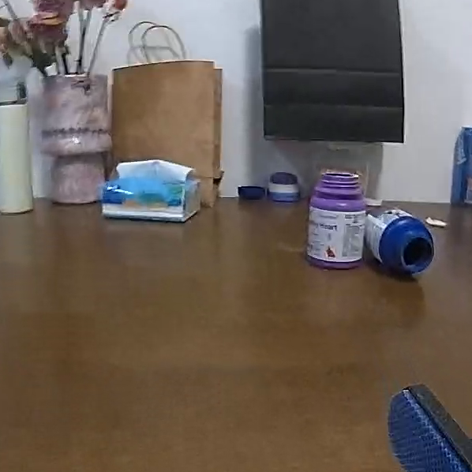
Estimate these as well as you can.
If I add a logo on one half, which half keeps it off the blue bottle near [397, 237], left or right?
left
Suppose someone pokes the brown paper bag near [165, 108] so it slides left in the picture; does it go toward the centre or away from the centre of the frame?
away from the centre
